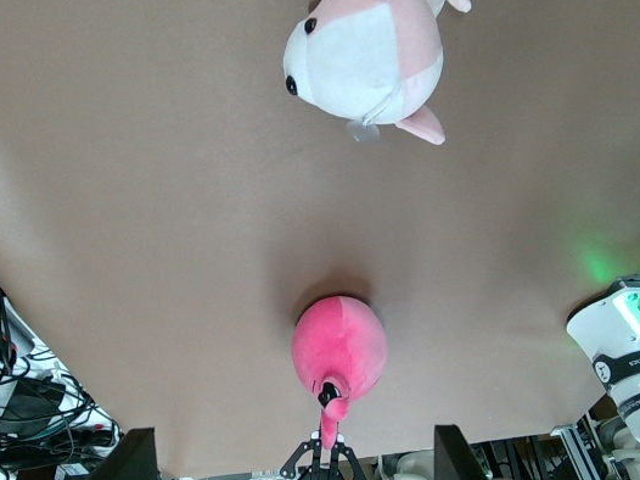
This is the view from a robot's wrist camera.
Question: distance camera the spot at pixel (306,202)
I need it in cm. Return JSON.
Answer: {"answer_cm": 61.1}

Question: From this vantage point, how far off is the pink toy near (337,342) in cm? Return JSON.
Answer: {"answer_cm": 68.0}

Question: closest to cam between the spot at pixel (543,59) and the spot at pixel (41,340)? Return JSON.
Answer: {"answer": "spot at pixel (543,59)"}

